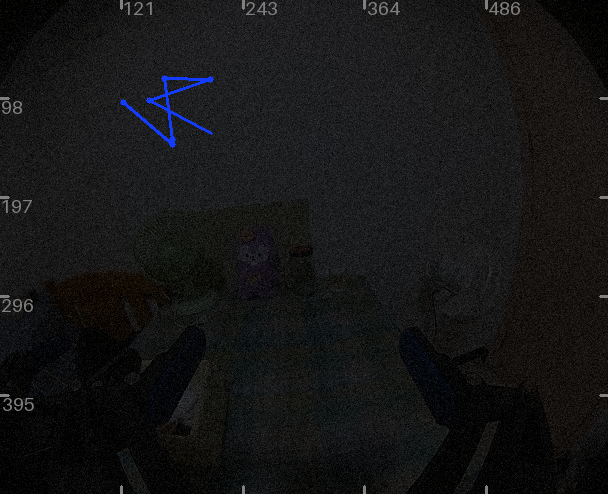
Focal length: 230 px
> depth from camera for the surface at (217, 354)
I'd say 0.481 meters.
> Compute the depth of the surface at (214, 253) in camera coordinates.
Depth: 0.782 meters.
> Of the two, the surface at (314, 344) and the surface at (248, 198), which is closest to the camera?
Looks like the surface at (314, 344).
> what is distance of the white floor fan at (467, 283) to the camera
Looks like 0.641 meters.
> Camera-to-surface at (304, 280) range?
About 0.708 meters from the camera.
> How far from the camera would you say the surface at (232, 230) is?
0.761 meters, roughly.
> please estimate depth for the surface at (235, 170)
About 0.695 meters from the camera.
